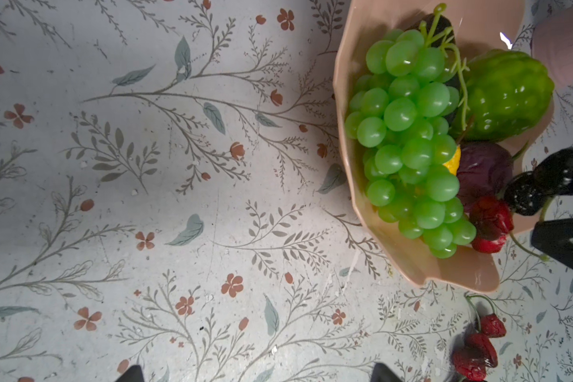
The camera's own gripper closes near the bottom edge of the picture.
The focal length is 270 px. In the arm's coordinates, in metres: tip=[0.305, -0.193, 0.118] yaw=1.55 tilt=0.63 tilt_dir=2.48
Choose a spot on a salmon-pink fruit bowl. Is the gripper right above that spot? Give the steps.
Salmon-pink fruit bowl: at (484, 11)
Spot straight below the gripper: (193, 307)
Error right in the picture ≈ 0.240 m
Error up in the picture ≈ 0.229 m
Picture right, in the arm's axes = (cos(yaw), sin(yaw)) = (cos(1.55), sin(1.55)) = (0.021, 1.000)
Picture up, in the arm's axes = (-sin(yaw), cos(yaw)) = (-1.000, 0.021)
Move = error right × picture right + error up × picture up = 0.240 × (0.021, 1.000) + 0.229 × (-1.000, 0.021) = (-0.224, 0.245) m
Target = tip + move = (0.305, -0.193) + (-0.224, 0.245) = (0.081, 0.052) m
Length of the move = √((-0.224)² + 0.245²) = 0.332 m
Lined up (within 0.02 m)? 0.332 ≥ 0.02, so no
